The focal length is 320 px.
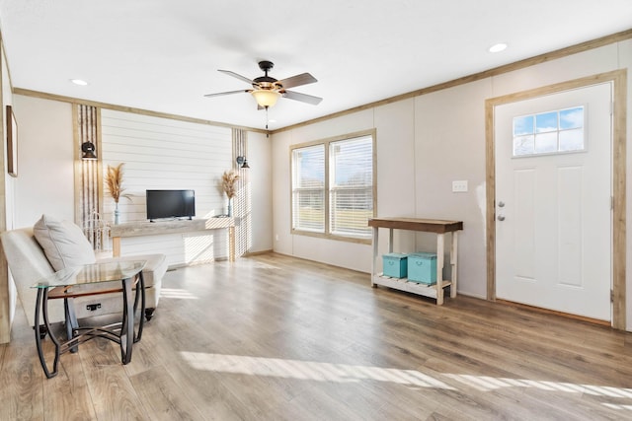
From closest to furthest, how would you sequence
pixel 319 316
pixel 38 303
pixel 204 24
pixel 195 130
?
pixel 38 303 → pixel 204 24 → pixel 319 316 → pixel 195 130

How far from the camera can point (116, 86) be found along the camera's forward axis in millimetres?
3939

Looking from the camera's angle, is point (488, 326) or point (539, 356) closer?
point (539, 356)

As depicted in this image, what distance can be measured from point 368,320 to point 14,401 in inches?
99.8

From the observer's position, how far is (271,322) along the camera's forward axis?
3.03 m

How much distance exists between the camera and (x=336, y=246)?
5.47m

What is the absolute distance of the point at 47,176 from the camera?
429 cm

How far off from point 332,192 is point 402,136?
1.60 m

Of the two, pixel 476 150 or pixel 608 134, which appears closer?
pixel 608 134

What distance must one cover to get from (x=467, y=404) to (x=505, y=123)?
9.28ft

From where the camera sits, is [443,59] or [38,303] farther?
[443,59]

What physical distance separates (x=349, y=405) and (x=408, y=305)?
1867 mm

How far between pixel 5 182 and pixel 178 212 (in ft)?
8.21

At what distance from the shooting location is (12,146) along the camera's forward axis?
122 inches

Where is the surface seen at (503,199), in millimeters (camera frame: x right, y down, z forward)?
(2009, -117, 3484)

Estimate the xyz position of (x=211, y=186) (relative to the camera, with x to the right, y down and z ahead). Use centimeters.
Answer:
(-187, -43, 583)

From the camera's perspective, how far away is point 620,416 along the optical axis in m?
1.71

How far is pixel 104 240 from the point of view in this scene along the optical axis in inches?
183

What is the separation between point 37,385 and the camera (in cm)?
203

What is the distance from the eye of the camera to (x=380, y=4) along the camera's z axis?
2346 millimetres

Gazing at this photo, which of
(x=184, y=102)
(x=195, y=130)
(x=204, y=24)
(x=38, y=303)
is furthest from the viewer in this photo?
(x=195, y=130)

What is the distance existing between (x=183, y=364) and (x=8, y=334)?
1.58 m

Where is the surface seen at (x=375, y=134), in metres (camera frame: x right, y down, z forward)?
(0.87, -1.11, 4.75)
